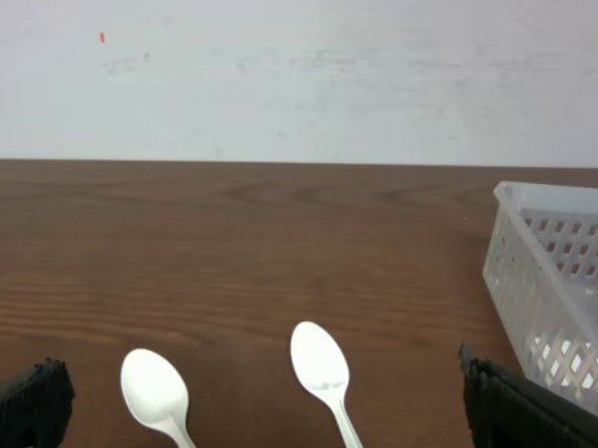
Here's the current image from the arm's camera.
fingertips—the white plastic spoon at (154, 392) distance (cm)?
20.4 centimeters

